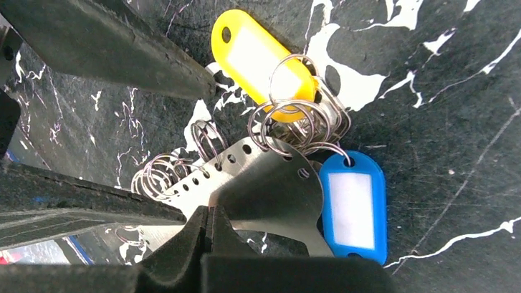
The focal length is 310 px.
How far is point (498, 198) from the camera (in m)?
0.085
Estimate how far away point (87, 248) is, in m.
0.321
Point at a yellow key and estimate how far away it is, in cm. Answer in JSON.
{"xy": [249, 53], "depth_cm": 11.0}
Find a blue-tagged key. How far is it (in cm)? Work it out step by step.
Location: (355, 211)
Opposite edges: (323, 209), (385, 206)
Apparent size = √((385 − 323)² + (209 − 206)²) = 62 px
Real size ≈ 2.1 cm
Distance from the camera = focal length × real size / apparent size = 310 × 2.1 / 62 = 10.5 cm
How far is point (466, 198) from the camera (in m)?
0.090
